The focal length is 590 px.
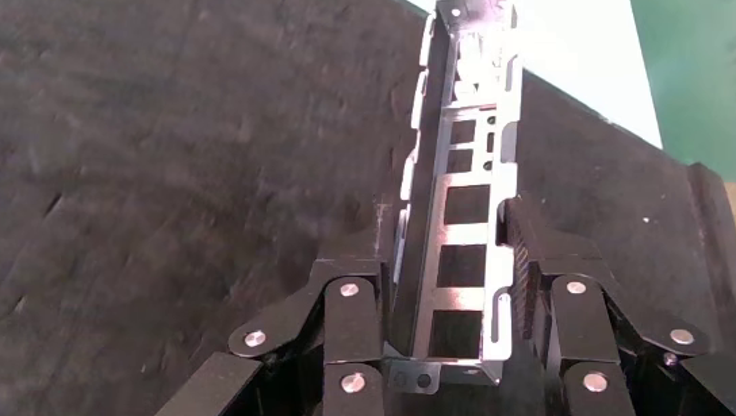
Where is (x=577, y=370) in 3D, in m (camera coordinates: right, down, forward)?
(0.034, 0.027, 0.094)

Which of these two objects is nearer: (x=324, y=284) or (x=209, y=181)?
(x=324, y=284)

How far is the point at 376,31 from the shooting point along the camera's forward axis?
0.740 ft

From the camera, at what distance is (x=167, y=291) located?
6.21 inches

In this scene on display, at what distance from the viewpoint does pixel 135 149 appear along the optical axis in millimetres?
165

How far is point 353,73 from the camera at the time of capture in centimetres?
21.3

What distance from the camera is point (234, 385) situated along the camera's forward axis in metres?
0.10

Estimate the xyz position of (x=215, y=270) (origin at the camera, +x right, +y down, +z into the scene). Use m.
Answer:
(-0.041, 0.017, 0.166)

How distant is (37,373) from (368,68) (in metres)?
0.14

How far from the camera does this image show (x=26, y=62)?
6.20 inches

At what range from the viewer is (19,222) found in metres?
0.15

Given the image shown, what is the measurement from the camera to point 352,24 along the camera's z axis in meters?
0.22

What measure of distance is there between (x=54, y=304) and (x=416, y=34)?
6.34 inches

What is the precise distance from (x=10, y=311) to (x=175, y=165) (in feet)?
0.18

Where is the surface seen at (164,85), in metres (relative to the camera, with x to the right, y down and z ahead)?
(-0.058, -0.035, 0.175)

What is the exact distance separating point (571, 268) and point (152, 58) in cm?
13.0

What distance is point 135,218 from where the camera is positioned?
0.523 feet

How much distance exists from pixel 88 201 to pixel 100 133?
0.77 inches

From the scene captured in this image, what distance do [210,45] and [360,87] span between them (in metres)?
0.05

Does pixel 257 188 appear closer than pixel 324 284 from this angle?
No
